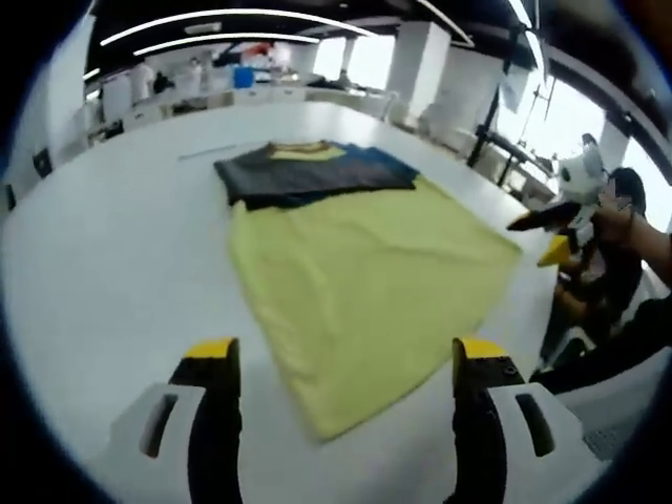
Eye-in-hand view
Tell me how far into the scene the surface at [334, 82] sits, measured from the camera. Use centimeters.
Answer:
215.7 cm
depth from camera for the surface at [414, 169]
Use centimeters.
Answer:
39.2 cm
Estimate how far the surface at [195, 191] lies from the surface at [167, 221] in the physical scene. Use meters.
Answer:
0.066 m
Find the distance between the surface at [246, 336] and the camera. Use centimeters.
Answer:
13.4 cm
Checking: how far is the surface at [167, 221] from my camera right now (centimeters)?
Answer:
19.7 cm
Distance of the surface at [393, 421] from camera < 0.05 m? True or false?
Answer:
False
